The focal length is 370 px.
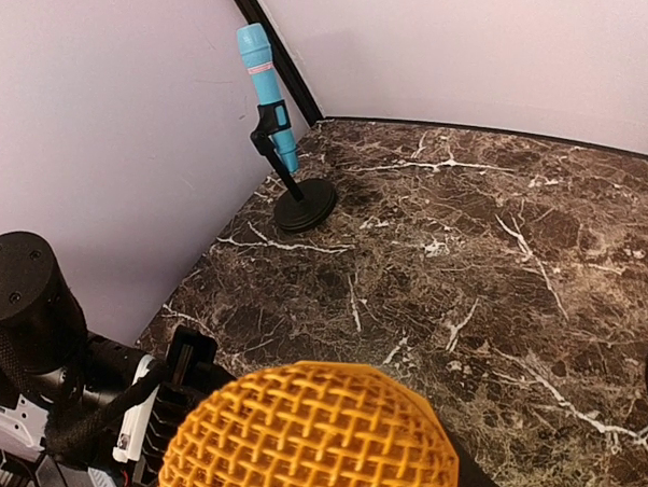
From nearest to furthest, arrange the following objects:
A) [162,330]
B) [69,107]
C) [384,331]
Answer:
1. [384,331]
2. [69,107]
3. [162,330]

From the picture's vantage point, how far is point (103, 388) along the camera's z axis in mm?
174

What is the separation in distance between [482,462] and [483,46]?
53.1 cm

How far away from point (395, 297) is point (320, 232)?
17.9 centimetres

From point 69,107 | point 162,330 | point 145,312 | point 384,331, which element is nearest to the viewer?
point 384,331

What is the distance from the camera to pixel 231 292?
1.868 feet

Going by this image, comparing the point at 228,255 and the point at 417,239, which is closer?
the point at 417,239

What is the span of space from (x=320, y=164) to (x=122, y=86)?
38.8 cm

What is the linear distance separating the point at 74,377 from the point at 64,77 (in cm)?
51.5

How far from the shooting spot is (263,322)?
0.504m

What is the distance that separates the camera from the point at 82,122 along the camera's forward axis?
48.8 centimetres

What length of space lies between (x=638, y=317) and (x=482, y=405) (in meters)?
0.194

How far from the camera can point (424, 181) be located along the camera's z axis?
538 mm

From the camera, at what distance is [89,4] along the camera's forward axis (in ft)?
1.411

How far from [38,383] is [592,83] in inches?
25.52

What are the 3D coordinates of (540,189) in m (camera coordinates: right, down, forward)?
(0.293, -0.073, 0.436)

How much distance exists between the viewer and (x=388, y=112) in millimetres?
695

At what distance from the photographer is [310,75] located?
29.10 inches

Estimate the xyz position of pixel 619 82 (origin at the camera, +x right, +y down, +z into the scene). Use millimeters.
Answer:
(398, -215, 353)

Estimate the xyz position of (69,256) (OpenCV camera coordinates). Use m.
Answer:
(-0.430, 0.024, 0.523)

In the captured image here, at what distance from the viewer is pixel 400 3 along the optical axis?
47.8 centimetres

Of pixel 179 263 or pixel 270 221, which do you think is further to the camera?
pixel 179 263

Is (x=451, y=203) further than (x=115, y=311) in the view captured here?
No
